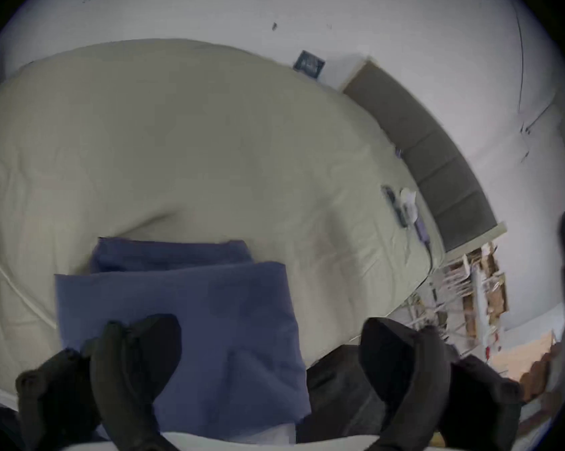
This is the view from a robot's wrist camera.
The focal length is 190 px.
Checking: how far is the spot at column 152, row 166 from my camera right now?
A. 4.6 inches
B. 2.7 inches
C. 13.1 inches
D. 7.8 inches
D.
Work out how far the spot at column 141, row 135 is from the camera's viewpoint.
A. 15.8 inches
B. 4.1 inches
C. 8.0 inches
C.
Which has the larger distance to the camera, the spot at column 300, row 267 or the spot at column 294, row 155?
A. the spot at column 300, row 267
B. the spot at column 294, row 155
B.
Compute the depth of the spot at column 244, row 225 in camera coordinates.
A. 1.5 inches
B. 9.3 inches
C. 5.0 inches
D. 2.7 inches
B.
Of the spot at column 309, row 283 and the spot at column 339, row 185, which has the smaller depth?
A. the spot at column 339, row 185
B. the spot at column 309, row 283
B.
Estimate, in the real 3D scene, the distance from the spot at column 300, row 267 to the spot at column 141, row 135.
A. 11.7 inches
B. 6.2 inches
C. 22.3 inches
A.
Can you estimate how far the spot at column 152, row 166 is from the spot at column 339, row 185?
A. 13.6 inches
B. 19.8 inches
A.
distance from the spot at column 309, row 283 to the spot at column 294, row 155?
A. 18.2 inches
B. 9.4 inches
B.
